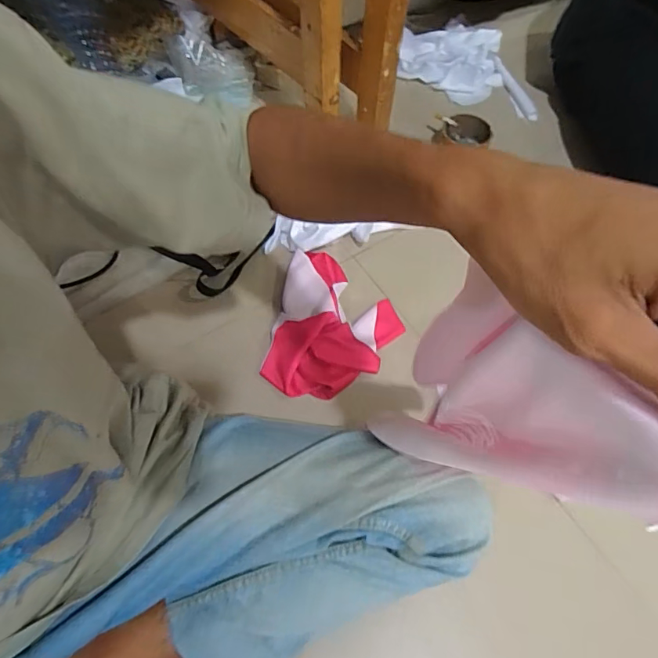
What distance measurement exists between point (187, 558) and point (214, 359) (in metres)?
0.266

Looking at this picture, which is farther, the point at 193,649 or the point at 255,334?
the point at 255,334

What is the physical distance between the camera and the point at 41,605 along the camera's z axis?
0.386 m

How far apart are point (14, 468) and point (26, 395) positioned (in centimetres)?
5.9

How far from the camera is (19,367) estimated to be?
27.0cm

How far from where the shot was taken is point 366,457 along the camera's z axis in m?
0.473

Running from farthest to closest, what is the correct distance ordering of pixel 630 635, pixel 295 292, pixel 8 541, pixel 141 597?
pixel 295 292 → pixel 630 635 → pixel 141 597 → pixel 8 541

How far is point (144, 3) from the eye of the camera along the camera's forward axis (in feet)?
2.651

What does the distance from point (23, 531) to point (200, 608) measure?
18.4 cm

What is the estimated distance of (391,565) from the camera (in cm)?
43.9

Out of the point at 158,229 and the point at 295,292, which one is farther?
the point at 295,292

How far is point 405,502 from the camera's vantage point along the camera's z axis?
44.3 centimetres

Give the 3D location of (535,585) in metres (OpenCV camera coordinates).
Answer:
(0.222, 0.276, 0.513)

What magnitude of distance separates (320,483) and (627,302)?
1.199 ft

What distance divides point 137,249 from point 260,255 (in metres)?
0.172

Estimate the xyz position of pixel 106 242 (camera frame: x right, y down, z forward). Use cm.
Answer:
(-15.4, -6.0, 32.9)

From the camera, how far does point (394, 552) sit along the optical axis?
44.2 centimetres

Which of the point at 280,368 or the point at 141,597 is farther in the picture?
the point at 280,368

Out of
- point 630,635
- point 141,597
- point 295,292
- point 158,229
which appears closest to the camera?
point 158,229

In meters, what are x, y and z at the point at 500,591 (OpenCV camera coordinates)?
(0.186, 0.283, 0.515)

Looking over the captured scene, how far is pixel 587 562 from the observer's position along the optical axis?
1.701 feet

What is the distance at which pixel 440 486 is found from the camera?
454mm

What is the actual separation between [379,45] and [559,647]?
0.730 m
